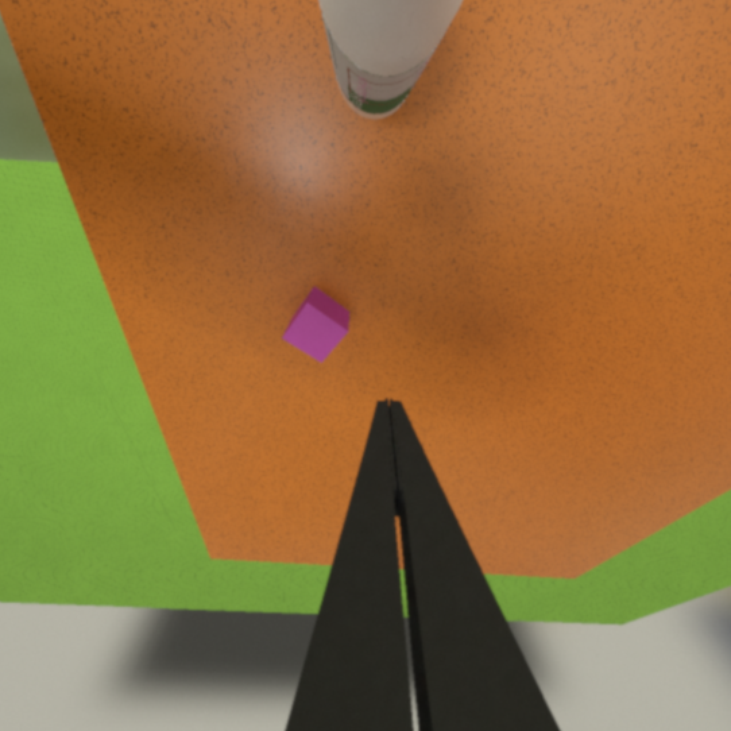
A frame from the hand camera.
Relative to the camera, the block at (317, 325) sits at a depth of 19.3 cm.
The distance from the camera to the bottle at (383, 42) is 7.6 cm.
The additional distance from the camera to the spot at pixel (639, 495), beyond the spot at pixel (344, 62), is 30.5 cm.
The spot at pixel (484, 282) has a depth from the camera of 21.5 cm.
In this image, the depth of the spot at pixel (246, 22) is roughly 13.7 cm.
